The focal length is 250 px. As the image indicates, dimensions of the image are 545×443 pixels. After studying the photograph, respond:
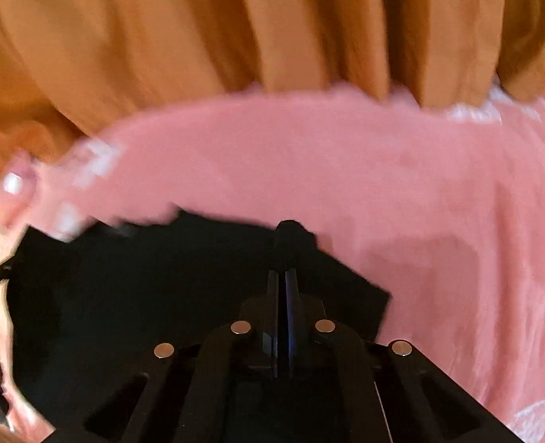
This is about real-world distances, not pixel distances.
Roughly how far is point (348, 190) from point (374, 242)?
5.4 centimetres

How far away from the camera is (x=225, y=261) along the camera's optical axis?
0.19 meters

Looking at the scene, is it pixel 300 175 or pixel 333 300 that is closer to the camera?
pixel 333 300

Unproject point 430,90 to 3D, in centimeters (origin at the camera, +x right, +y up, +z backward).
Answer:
(19.2, 15.8, -22.0)

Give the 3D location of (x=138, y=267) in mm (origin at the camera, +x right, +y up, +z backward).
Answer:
(-123, -43, -198)

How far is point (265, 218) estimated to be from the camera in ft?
0.67

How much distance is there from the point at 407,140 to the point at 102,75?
1.385 ft

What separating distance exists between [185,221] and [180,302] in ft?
0.26

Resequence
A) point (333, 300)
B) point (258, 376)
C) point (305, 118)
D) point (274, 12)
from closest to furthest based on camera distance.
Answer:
point (258, 376) < point (333, 300) < point (274, 12) < point (305, 118)

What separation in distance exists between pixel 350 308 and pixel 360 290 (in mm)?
14

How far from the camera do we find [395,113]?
0.25 m

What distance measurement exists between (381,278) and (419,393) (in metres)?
0.11

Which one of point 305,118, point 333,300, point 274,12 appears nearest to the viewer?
point 333,300

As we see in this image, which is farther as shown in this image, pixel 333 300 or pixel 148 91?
pixel 148 91

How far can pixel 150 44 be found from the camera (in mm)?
228

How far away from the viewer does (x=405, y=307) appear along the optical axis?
0.14 metres

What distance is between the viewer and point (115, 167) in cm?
31.3

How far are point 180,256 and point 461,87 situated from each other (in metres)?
0.37

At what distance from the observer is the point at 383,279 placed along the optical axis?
150 millimetres

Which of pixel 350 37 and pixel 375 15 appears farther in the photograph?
pixel 350 37

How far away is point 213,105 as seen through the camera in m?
0.32

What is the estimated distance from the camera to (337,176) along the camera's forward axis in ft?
0.69

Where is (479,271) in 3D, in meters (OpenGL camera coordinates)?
(0.152, -0.039, -0.129)
